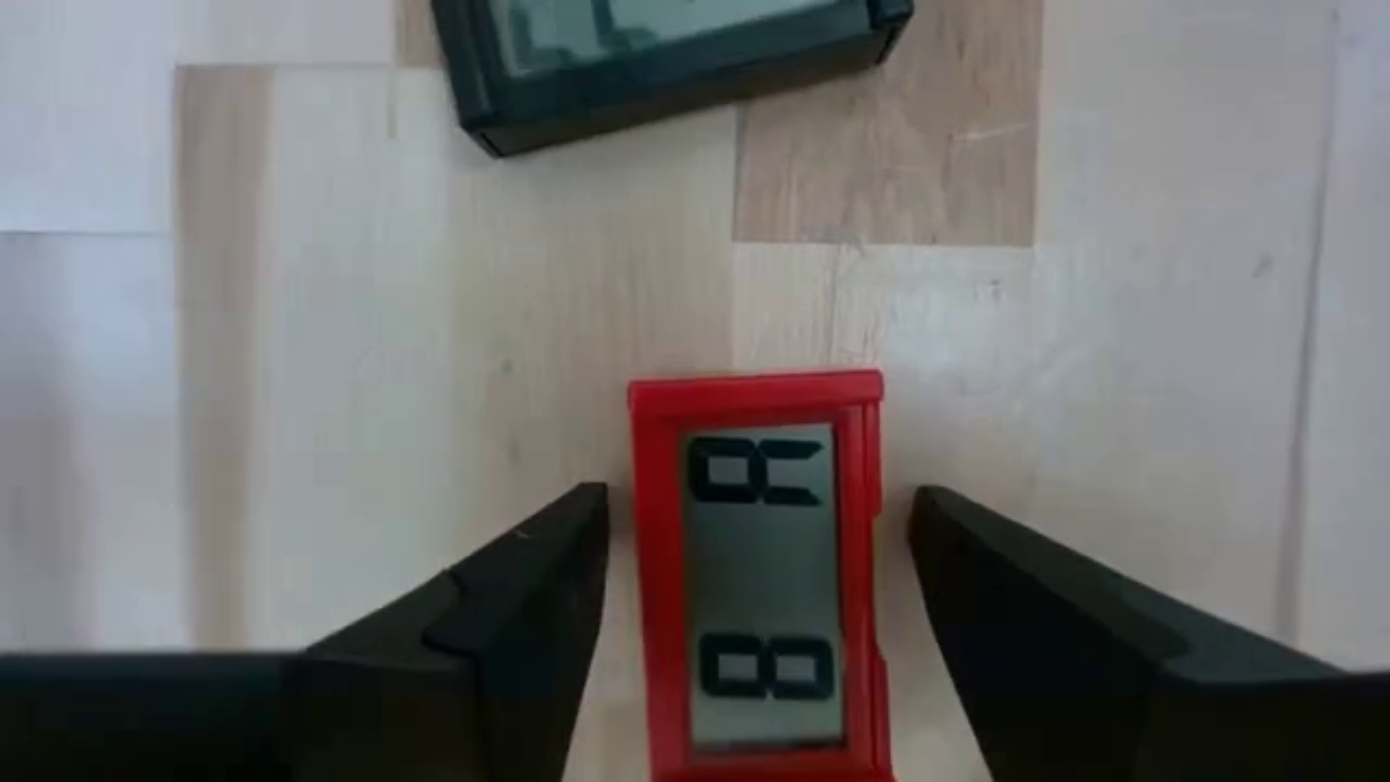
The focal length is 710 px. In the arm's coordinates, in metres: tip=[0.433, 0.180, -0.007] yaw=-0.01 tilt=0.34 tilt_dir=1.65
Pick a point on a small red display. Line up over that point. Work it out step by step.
Small red display: at (756, 570)
Going straight down, the gripper lands at: (762, 512)
Gap right in the image ~ -0.002 m
Gap up in the image ~ -0.005 m
Image right, in the arm's axes = (cos(yaw), sin(yaw)) = (cos(-0.01), sin(-0.01)) = (1.000, -0.010)
Image up, in the arm's axes = (-sin(yaw), cos(yaw)) = (0.010, 1.000)
Move = gap right * image right + gap up * image up = -0.002 * (1.000, -0.010) + (-0.005) * (0.010, 1.000) = (-0.002, -0.005) m
Goal = tip + move = (0.433, 0.180) + (-0.002, -0.005) = (0.431, 0.175) m
Length of the move = sqrt((-0.002)**2 + (-0.005)**2) = 0.005 m
Already lined up (within 0.02 m)? 0.005 < 0.02, so yes
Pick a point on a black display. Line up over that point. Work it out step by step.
Black display: at (650, 51)
Going straight down, the gripper lands at: (762, 512)
Gap right in the image ~ -0.017 m
Gap up in the image ~ 0.066 m
Image right, in the arm's axes = (cos(yaw), sin(yaw)) = (cos(-0.01), sin(-0.01)) = (1.000, -0.010)
Image up, in the arm's axes = (-sin(yaw), cos(yaw)) = (0.010, 1.000)
Move = gap right * image right + gap up * image up = -0.017 * (1.000, -0.010) + 0.066 * (0.010, 1.000) = (-0.016, 0.066) m
Goal = tip + move = (0.433, 0.180) + (-0.016, 0.066) = (0.417, 0.246) m
Length of the move = sqrt((-0.016)**2 + 0.066**2) = 0.068 m
Already lined up (within 0.02 m)? 0.068 >= 0.02, so no
